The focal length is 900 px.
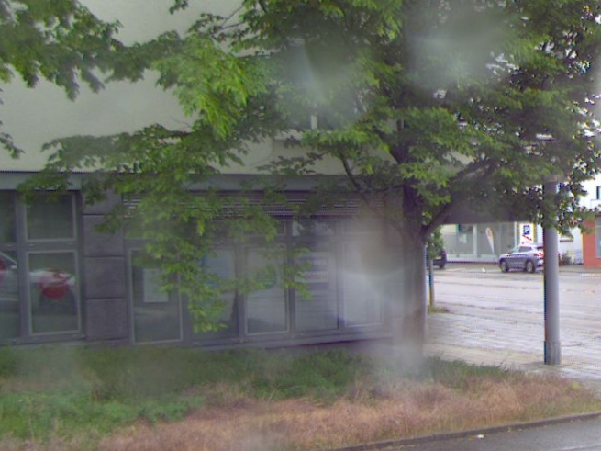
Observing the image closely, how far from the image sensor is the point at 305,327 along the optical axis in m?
13.1

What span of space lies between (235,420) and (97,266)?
528 cm

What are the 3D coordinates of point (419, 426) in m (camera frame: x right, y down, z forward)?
(1.00, 1.62, 7.51)

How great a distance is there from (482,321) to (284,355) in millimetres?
10832

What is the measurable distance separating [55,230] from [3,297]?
0.98m

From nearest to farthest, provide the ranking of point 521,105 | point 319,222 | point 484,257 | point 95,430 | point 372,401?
point 95,430 < point 372,401 < point 521,105 < point 319,222 < point 484,257

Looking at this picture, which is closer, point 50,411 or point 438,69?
point 50,411

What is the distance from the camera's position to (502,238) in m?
63.7

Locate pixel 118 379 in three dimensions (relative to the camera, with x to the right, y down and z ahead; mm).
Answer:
(-1598, 1359, 8768)

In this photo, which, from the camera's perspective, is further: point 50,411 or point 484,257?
point 484,257

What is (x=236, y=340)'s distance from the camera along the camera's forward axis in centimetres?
1210

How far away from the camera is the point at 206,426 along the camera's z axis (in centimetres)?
698

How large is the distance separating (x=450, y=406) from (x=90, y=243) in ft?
18.8

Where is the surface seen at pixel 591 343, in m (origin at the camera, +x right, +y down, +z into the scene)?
(5.44, 2.12, 16.32)

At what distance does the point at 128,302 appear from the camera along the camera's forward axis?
12.5 meters

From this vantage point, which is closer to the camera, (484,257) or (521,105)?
(521,105)

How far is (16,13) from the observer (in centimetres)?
740

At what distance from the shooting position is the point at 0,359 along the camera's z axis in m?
10.1

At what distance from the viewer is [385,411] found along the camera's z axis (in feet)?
24.7

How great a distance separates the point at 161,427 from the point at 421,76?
362 centimetres

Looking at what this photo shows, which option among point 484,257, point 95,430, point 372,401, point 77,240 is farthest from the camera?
point 484,257

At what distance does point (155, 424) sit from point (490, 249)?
193 feet

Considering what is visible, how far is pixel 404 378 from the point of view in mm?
8603
